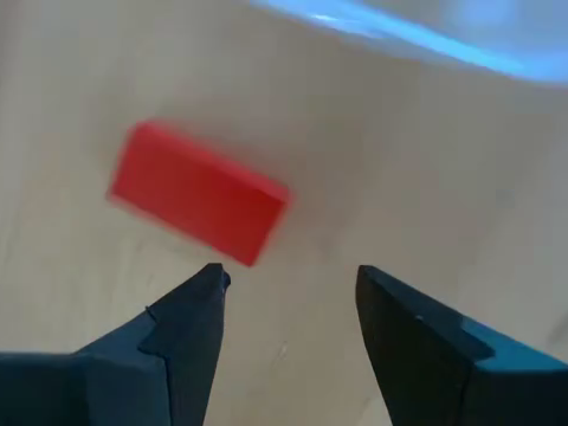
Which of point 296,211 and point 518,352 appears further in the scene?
point 296,211

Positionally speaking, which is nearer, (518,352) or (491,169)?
(518,352)

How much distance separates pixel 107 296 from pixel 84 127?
73mm

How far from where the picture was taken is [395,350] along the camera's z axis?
0.266 feet

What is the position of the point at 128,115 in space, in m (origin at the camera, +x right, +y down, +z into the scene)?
(-0.058, -0.036, 0.139)

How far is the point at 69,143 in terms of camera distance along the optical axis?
14.2 cm

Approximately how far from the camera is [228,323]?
0.165m

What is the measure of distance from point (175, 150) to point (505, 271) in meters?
0.135

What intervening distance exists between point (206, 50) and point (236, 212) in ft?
0.190

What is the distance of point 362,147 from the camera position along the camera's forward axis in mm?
143

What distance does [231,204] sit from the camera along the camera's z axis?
13.8 cm

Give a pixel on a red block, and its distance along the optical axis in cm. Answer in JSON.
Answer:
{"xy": [199, 193], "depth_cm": 13.7}

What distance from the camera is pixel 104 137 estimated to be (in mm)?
142

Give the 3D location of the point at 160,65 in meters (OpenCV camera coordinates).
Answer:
(-0.044, -0.053, 0.134)

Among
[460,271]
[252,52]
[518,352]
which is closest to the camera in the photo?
[518,352]

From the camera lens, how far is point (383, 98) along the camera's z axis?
13.7 cm

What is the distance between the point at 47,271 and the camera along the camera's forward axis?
6.25 inches

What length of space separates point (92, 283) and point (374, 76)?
0.461 ft
